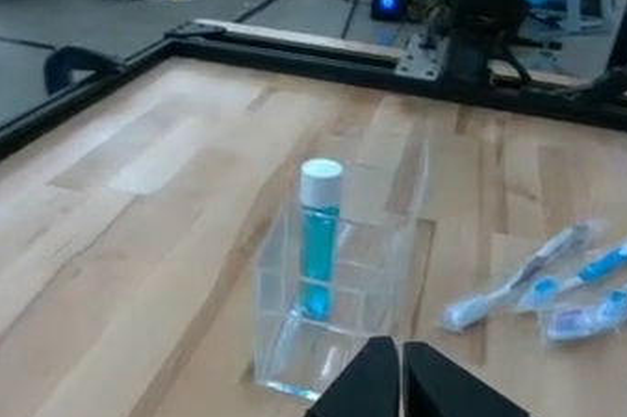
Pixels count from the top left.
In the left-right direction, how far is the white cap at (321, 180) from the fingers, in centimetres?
Left 2.3cm
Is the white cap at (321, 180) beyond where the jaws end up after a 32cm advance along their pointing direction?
Nope
